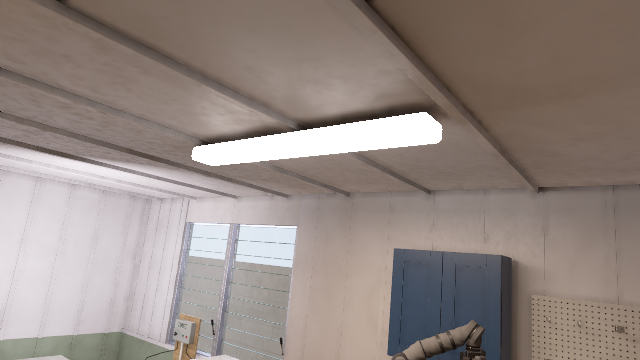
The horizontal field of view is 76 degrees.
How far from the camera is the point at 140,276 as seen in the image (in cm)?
437.1

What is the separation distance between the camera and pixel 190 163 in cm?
252.6

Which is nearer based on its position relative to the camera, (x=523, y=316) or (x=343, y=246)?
(x=523, y=316)

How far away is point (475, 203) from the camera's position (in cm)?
240.8

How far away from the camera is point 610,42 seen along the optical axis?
87.4cm

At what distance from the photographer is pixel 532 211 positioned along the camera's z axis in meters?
2.21

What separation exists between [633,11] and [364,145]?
32.55 inches

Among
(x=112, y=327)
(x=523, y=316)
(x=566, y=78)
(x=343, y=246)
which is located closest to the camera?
(x=566, y=78)

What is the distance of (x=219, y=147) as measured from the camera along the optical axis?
1844mm

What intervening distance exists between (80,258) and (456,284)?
11.965 ft

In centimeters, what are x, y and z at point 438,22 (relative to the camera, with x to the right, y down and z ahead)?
(25.1, -33.4, 86.6)

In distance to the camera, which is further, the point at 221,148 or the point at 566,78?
the point at 221,148

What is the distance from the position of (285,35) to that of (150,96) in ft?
2.36

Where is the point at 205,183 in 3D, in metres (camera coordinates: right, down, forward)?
(-0.900, 0.028, 3.209)

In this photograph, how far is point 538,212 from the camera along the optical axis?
2.19 meters

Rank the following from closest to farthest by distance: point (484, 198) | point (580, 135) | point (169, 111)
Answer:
1. point (580, 135)
2. point (169, 111)
3. point (484, 198)

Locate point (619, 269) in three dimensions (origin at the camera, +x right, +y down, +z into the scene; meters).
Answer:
(1.419, 0.424, 1.935)

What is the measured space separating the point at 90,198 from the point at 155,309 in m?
1.31

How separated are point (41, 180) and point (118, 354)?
6.413 ft

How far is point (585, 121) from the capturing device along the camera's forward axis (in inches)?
51.03

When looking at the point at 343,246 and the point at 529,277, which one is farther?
the point at 343,246

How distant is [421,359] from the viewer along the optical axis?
1.70 meters

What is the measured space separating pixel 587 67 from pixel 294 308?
2.54 metres
